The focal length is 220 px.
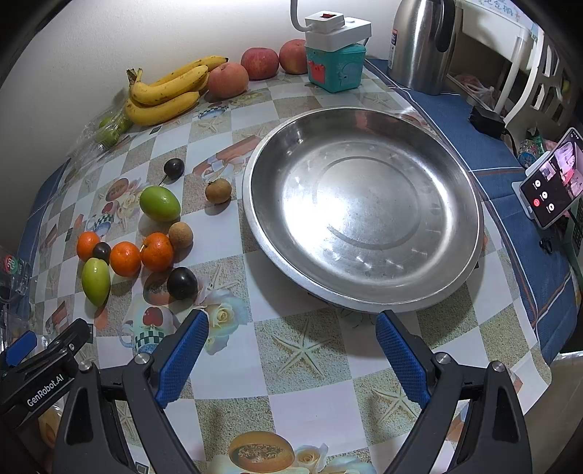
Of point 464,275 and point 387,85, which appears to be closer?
point 464,275

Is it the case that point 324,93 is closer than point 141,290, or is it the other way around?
point 141,290

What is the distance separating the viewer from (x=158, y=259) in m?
0.179

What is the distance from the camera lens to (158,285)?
0.194m

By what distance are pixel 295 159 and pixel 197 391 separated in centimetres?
24.9

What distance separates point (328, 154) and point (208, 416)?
29.0cm

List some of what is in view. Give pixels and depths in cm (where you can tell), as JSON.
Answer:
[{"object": "tabletop", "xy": [321, 368], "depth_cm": 15.4}, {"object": "kettle", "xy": [423, 40]}, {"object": "plum", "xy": [181, 283], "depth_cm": 17.2}, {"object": "big pan", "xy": [364, 204], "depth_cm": 20.7}]

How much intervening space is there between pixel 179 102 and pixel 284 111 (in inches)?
7.67

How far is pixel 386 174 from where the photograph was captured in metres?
0.220

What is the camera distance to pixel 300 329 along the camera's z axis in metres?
0.169

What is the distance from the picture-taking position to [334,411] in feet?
0.456

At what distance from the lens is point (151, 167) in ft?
0.863

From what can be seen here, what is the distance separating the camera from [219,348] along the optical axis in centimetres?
16.7

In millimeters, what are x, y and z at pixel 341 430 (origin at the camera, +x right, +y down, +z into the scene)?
(41, 141, 131)

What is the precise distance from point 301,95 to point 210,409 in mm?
419

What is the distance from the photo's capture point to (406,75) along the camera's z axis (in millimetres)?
290

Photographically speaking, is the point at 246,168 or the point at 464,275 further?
the point at 246,168

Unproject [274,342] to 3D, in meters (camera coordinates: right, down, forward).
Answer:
(-0.012, 0.072, 0.166)
